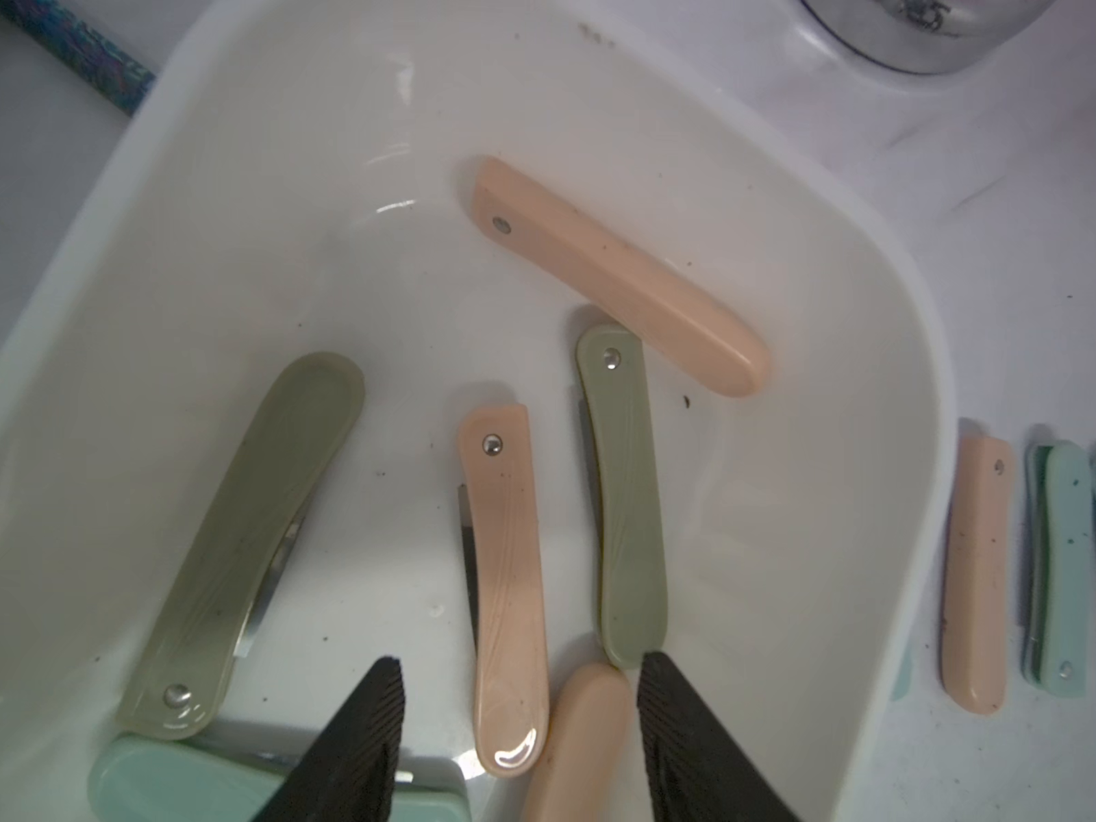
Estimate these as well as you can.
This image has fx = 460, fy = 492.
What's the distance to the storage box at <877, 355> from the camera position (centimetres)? 10.9 centimetres
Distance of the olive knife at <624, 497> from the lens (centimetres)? 13.8 centimetres
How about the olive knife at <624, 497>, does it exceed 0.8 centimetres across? yep
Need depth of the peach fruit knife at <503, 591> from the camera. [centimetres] 13.1 centimetres
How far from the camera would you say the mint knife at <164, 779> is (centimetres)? 11.1 centimetres
